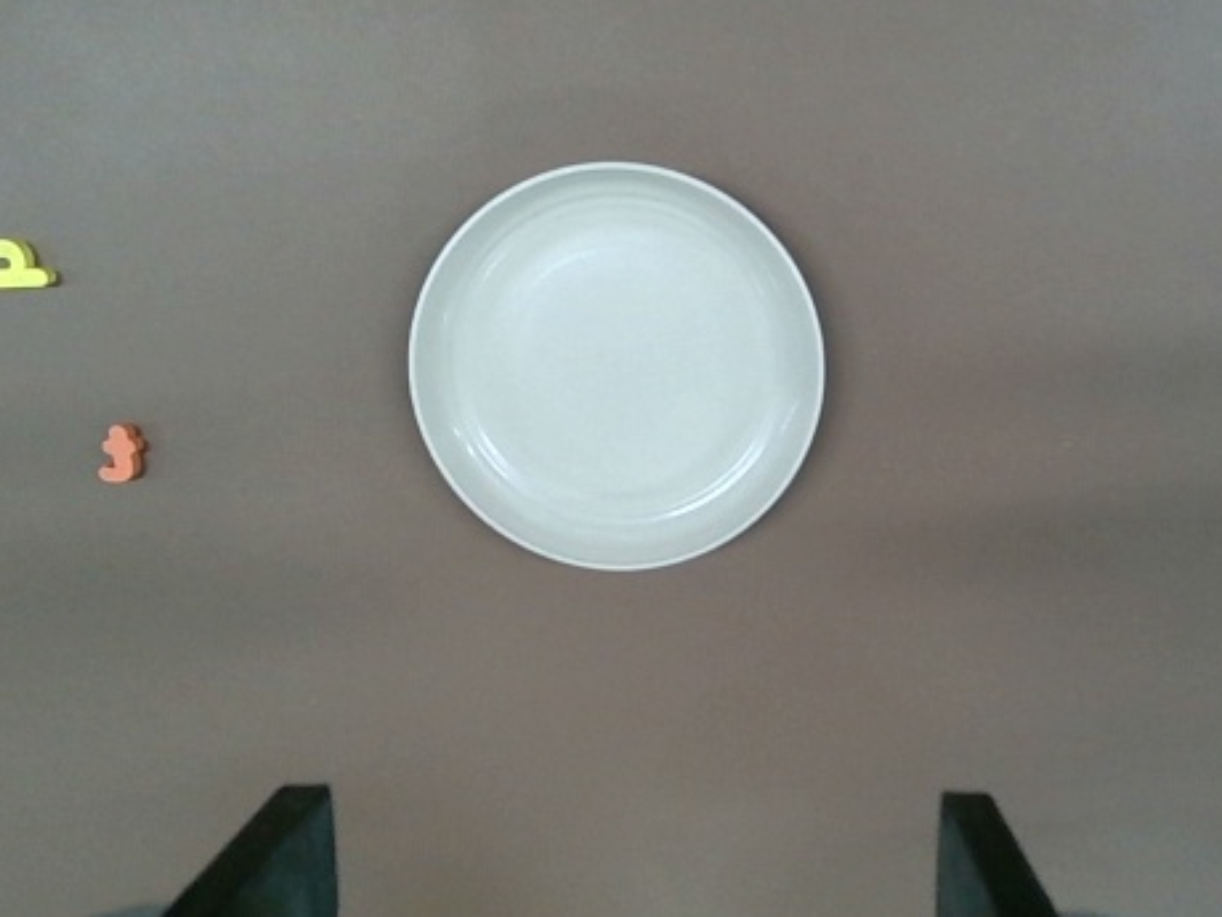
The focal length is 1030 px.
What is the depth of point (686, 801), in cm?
58.1
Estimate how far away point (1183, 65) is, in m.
0.476
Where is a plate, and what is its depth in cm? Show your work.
Pixel: (620, 344)
Opposite edges: (410, 365), (822, 365)
Size in the image = 822 - 410 = 412 px
True size ≈ 19.7 cm
Depth = focal length · true size / size in the image = 1030 · 19.7 / 412 = 49.2 cm
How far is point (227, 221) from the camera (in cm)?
49.7
